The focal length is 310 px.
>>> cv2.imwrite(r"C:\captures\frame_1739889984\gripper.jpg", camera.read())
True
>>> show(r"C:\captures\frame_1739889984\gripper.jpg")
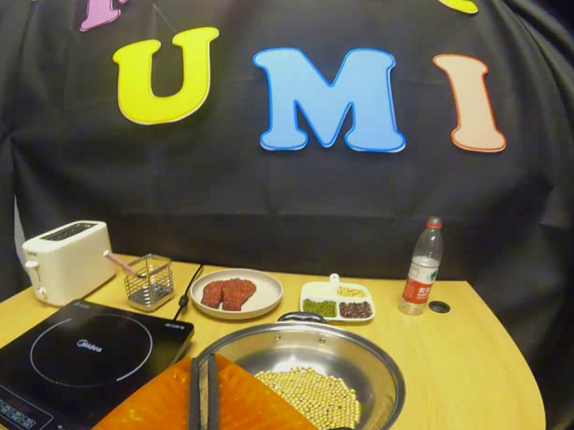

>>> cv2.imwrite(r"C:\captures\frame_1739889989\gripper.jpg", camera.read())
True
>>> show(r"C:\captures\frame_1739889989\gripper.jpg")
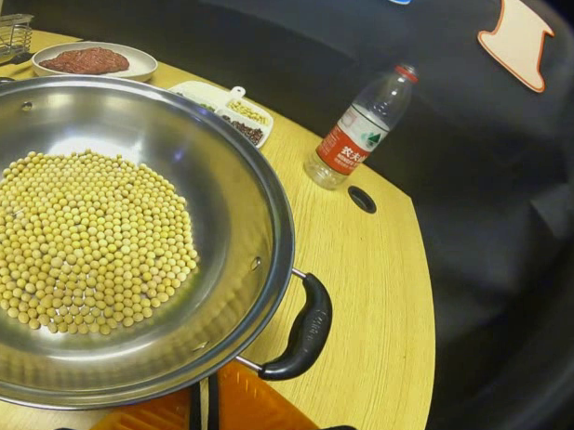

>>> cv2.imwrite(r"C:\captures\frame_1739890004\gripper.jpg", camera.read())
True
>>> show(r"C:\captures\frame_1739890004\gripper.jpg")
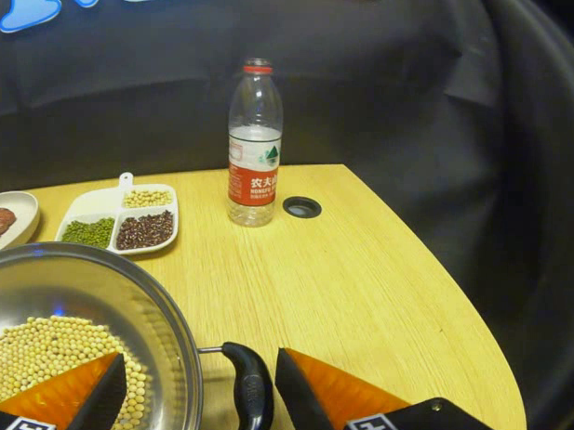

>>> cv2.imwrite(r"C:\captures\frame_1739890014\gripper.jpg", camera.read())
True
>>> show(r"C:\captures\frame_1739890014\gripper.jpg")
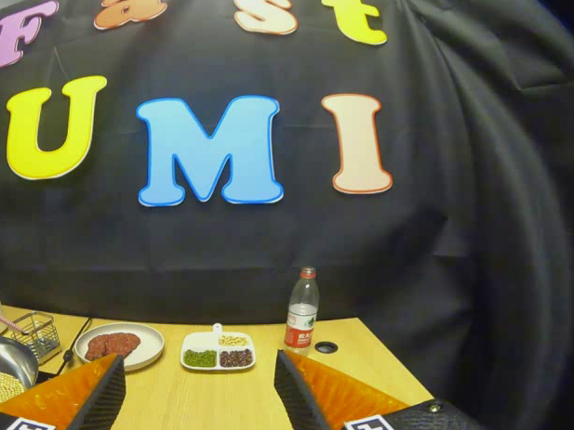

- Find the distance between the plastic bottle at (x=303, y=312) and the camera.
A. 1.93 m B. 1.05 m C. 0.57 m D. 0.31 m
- C.
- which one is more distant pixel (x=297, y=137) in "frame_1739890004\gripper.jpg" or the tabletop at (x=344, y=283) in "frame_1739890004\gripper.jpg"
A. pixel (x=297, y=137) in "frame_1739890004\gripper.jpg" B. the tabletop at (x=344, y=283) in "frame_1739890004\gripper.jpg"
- A.
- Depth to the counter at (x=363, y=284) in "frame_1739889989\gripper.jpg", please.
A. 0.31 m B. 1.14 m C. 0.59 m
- A.
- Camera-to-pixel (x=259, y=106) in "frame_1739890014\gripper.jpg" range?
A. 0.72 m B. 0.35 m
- A.
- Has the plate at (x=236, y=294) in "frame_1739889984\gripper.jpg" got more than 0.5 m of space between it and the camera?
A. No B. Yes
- B.
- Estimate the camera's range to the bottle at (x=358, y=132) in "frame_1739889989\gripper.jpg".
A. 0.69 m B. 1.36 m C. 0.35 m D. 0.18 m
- C.
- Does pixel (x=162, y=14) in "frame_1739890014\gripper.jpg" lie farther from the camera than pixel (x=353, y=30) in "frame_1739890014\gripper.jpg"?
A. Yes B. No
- B.
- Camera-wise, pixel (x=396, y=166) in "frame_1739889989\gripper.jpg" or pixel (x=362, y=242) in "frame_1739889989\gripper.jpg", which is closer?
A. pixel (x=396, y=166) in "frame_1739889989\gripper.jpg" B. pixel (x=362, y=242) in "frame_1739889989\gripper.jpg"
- B.
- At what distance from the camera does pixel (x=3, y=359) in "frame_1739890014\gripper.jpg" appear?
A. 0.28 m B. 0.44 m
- A.
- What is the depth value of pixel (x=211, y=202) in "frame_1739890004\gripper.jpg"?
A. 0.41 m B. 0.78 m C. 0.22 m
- A.
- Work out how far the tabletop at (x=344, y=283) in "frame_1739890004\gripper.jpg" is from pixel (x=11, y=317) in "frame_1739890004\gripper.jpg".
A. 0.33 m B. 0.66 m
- A.
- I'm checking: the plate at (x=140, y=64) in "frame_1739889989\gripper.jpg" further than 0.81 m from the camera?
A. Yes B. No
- B.
